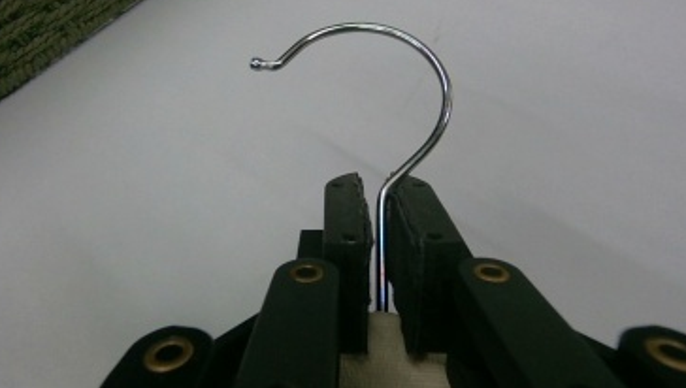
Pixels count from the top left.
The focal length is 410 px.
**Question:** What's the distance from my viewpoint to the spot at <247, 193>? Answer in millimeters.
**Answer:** 169

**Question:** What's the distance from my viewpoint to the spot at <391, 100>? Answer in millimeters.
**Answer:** 182

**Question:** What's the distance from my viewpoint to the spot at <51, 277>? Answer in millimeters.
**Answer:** 163

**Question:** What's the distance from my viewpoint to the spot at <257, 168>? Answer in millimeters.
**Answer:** 175

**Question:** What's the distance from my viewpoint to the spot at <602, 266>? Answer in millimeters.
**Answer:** 135

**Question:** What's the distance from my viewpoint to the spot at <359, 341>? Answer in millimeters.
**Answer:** 76

